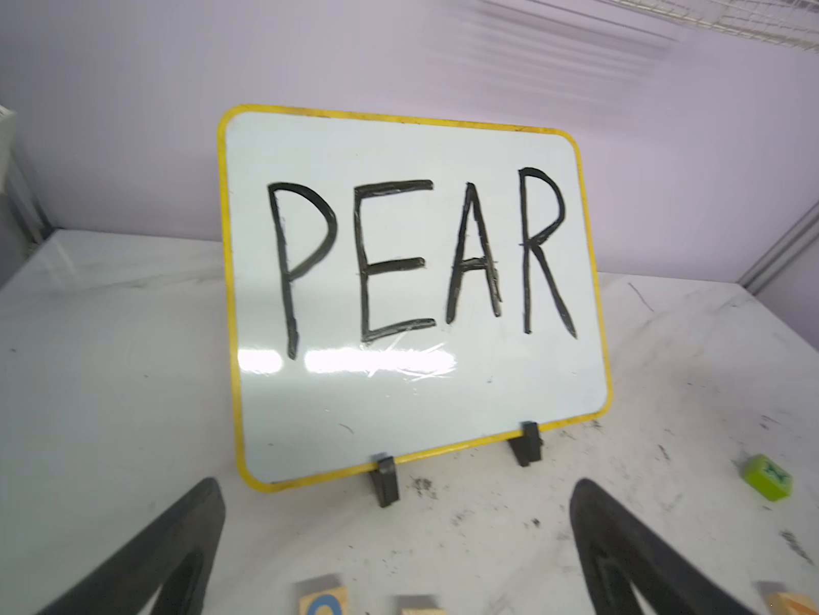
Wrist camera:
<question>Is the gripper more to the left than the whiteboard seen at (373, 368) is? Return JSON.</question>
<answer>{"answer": false}</answer>
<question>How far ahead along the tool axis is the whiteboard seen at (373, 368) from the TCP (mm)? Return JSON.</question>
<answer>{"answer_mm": 168}</answer>
